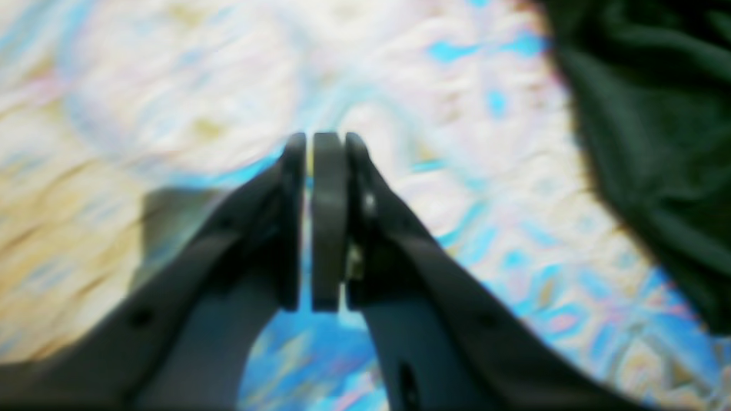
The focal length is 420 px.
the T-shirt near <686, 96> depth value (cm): 21.7
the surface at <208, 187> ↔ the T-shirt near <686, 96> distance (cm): 23.0
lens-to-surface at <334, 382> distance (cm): 17.3
